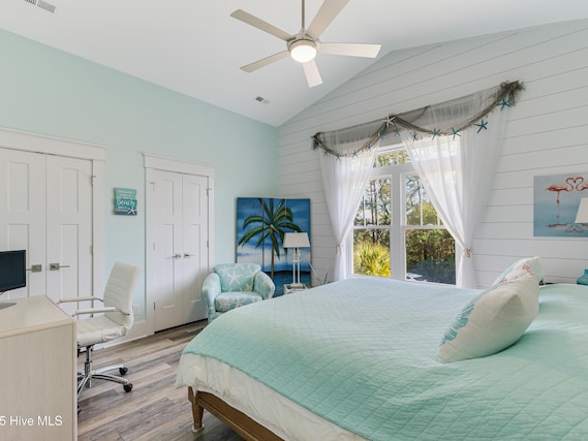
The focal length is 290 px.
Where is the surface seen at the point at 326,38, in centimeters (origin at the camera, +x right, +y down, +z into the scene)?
(37, -209, 336)

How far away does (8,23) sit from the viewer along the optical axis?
8.80 feet

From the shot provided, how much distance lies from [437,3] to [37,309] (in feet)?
13.6

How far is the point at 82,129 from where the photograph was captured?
3184mm

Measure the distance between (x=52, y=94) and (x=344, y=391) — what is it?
12.4 ft

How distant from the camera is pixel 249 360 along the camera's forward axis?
156 centimetres

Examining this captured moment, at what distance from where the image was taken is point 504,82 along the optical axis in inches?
118

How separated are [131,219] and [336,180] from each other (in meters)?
2.74

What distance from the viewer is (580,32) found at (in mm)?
2617

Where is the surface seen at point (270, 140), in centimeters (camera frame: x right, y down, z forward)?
(-41, -139, 512)

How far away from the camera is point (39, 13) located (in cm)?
264

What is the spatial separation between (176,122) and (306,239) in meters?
2.39

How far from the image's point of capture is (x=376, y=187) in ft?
13.5

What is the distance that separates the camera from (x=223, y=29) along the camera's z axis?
308 centimetres

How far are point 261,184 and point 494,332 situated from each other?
4.22 m

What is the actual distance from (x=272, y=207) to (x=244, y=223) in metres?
0.51

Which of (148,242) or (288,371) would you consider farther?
(148,242)

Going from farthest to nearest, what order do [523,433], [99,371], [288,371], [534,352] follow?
[99,371]
[288,371]
[534,352]
[523,433]

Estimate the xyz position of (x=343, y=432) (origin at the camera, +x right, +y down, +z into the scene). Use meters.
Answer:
(0.20, 0.84, 1.15)

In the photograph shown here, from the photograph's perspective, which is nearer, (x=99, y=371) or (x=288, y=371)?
(x=288, y=371)

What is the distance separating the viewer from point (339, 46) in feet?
7.43

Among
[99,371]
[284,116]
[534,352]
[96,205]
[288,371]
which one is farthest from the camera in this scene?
[284,116]

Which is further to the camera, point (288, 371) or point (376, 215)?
point (376, 215)
